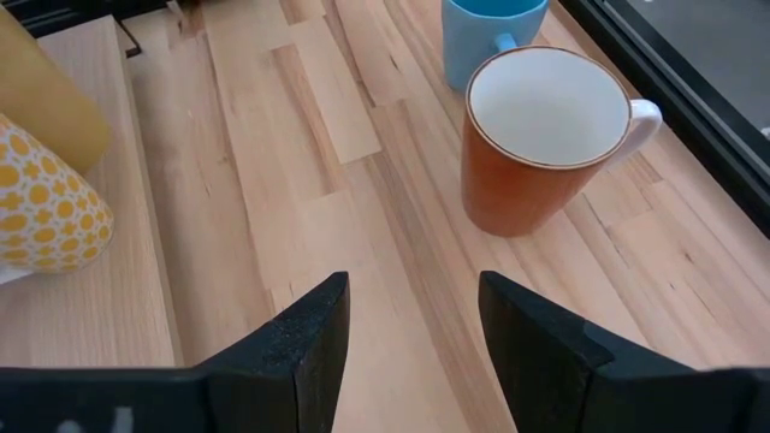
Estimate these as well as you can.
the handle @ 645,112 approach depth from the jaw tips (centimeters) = 15.5
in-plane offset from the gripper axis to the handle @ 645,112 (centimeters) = right: 15.2 / up: 3.2
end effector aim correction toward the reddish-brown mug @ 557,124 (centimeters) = right: 8.9 / up: 2.7
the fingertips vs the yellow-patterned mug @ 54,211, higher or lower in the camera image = lower
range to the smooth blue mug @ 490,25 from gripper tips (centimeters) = 26.4
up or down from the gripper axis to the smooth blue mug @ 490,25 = up
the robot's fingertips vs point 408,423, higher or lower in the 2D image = higher
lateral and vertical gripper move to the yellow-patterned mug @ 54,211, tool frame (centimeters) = left: 21.9 / down: 2.5
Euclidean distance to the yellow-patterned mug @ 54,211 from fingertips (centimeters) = 25.7
